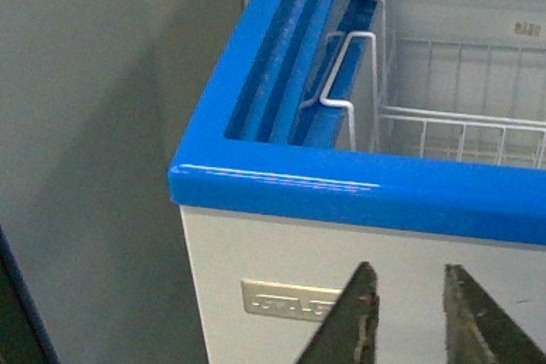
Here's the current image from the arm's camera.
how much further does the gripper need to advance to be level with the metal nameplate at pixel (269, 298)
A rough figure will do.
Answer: ~15cm
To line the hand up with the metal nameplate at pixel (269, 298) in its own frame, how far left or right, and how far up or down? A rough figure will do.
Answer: left by 6cm and down by 14cm
